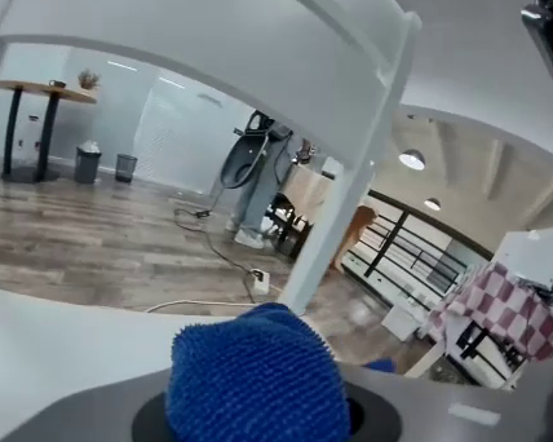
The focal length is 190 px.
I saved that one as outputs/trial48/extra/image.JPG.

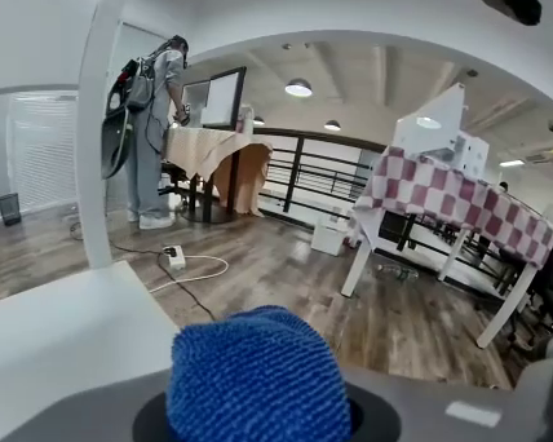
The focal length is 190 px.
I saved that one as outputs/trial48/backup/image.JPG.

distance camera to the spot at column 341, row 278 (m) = 1.15
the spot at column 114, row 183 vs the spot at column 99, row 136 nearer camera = spot at column 99, row 136
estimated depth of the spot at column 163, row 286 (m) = 0.75
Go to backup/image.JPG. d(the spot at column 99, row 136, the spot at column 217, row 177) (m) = 2.10
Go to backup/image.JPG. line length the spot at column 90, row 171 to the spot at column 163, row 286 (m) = 0.76
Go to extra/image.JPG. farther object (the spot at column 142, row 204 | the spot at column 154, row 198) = spot at column 154, row 198
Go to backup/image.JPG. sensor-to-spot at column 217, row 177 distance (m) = 2.14
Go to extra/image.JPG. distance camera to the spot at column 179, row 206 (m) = 1.82
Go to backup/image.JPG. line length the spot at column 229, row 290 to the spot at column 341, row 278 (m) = 0.71
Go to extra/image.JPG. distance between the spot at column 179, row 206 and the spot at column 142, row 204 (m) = 0.40
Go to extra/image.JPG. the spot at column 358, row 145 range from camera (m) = 0.19
